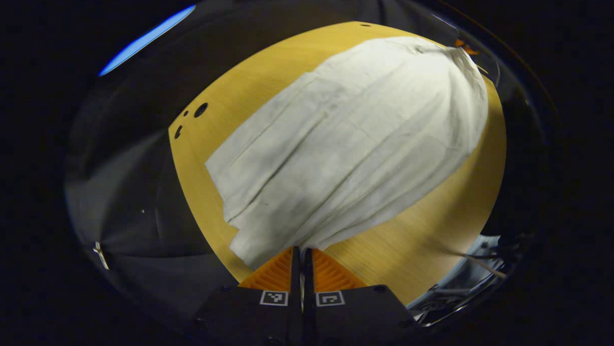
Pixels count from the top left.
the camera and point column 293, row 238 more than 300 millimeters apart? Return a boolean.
false

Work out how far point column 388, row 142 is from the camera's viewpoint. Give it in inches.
6.9 inches

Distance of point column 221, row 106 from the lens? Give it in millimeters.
327 millimeters

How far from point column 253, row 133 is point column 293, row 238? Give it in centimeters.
19.2 centimeters

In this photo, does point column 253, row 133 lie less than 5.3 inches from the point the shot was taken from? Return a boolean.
false

